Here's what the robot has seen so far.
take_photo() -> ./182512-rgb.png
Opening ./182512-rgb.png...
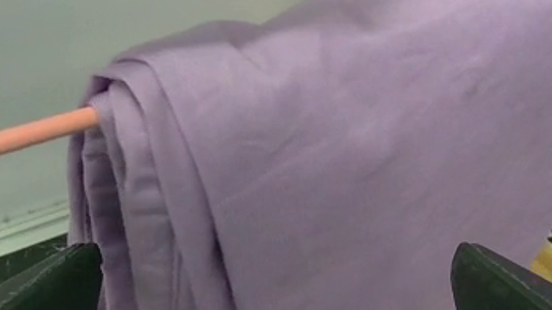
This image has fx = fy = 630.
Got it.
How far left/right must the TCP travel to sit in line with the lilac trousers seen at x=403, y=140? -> Right by 33 mm
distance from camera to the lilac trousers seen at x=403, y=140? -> 158 mm
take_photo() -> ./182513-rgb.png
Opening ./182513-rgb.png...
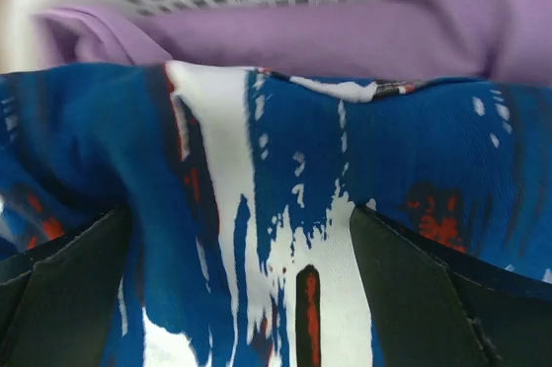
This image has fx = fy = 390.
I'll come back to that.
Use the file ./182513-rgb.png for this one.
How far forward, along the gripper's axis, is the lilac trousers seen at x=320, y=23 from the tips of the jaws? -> 76 mm
